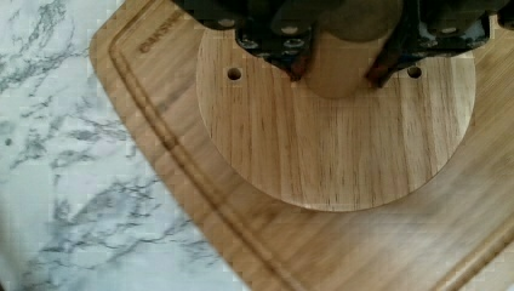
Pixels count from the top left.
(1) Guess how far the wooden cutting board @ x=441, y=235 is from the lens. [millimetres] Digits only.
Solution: 202
